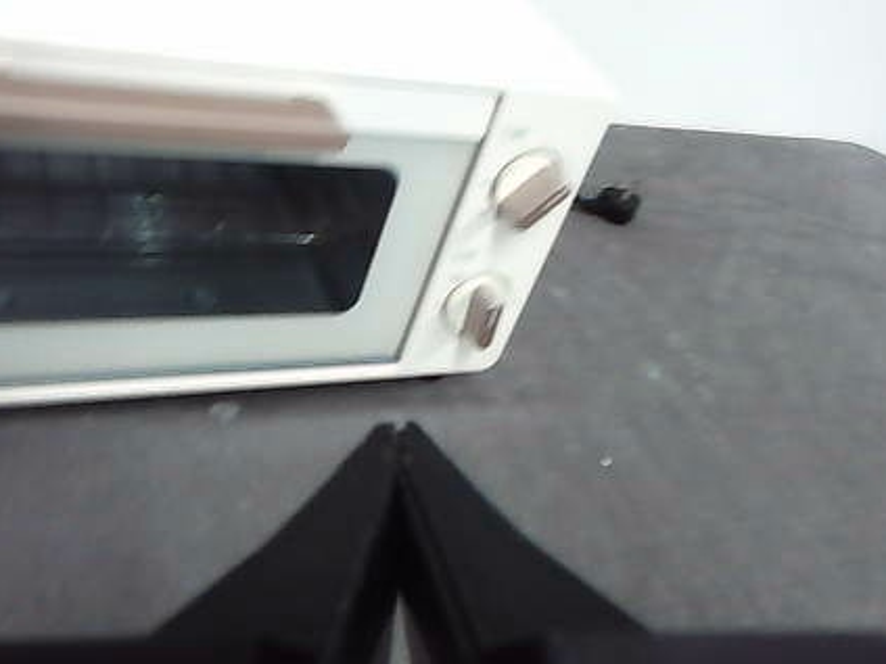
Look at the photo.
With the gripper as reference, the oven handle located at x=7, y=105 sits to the left.
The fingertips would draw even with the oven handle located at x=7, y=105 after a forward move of 205 millimetres.
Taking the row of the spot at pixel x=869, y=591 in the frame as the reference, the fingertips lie above it.
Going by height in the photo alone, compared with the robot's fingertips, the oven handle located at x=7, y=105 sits higher.
